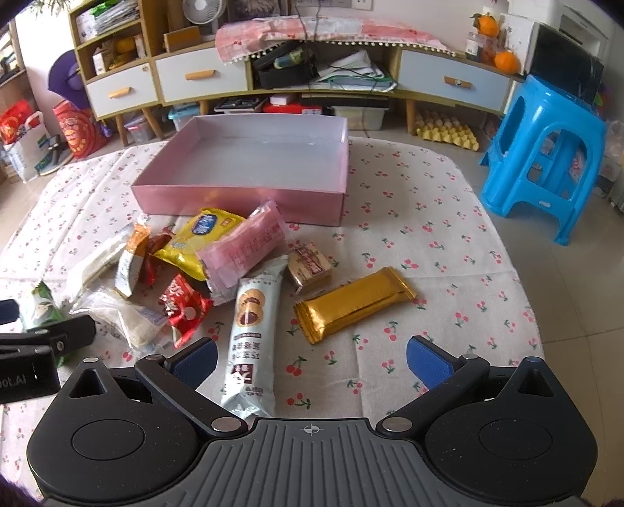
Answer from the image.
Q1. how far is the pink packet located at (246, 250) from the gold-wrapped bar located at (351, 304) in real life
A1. roughly 3.9 in

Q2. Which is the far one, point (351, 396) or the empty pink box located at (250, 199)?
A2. The empty pink box located at (250, 199).

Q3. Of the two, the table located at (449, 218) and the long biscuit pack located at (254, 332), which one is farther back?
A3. That would be the table.

